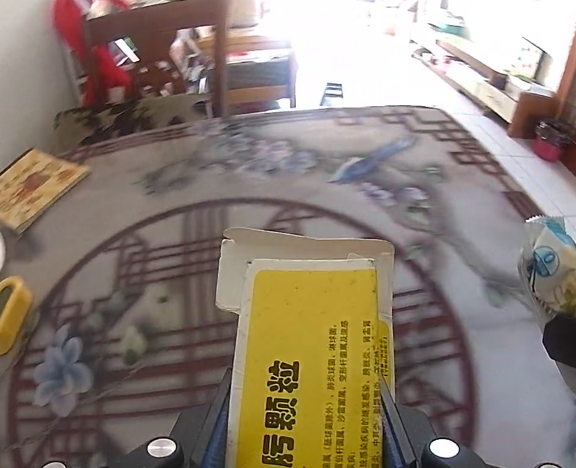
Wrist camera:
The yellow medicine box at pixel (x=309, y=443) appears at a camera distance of 8.1 cm.
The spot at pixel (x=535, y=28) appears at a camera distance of 209.3 cm.
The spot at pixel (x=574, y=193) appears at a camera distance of 180.7 cm.
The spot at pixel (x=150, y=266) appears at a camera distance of 37.1 cm.
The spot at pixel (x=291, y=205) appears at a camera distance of 43.7 cm.
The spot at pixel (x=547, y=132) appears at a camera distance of 195.0 cm.
